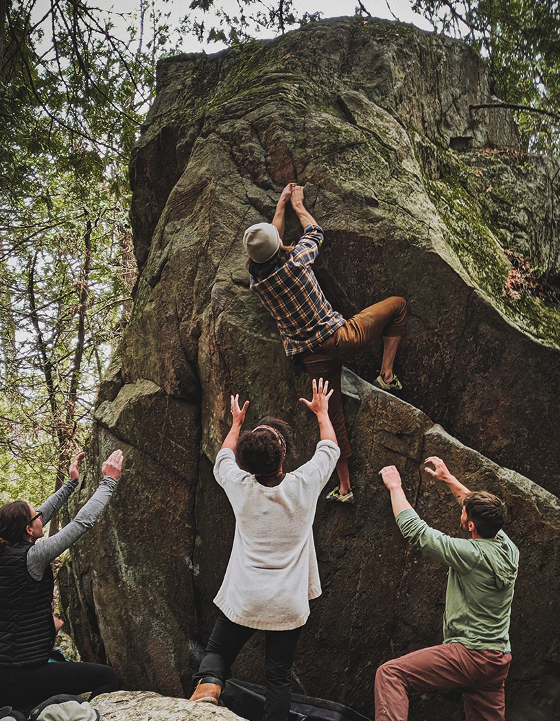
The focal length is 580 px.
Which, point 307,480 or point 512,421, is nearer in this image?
point 307,480

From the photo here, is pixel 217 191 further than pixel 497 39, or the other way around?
pixel 497 39

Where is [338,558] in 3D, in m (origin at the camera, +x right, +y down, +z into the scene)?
(0.61, 2.05, 5.98)

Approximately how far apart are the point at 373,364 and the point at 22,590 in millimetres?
3874

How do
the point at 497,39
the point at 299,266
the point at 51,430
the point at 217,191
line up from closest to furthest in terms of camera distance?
the point at 299,266, the point at 217,191, the point at 497,39, the point at 51,430

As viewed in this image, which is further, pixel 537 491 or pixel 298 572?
pixel 537 491

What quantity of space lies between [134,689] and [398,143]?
6928mm

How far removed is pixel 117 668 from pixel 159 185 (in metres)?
6.27

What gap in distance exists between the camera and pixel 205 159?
686cm

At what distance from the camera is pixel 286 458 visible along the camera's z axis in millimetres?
6045

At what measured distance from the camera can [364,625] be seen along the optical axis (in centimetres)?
598

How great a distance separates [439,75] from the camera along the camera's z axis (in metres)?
8.48

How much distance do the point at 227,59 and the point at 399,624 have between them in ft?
24.6

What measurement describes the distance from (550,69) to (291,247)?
529 cm

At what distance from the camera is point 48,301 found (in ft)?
45.9

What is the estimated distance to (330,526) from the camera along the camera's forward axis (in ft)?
19.7

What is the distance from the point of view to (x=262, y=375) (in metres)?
6.07

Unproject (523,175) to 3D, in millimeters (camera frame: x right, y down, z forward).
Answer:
(3484, -2649, 8238)

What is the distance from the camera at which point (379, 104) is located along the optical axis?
7037 millimetres

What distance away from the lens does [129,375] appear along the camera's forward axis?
748cm

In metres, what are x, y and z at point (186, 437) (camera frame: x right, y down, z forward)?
(-1.10, 0.91, 6.76)

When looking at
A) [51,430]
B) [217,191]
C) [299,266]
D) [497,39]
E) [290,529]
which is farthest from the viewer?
[51,430]

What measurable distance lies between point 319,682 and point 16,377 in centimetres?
939
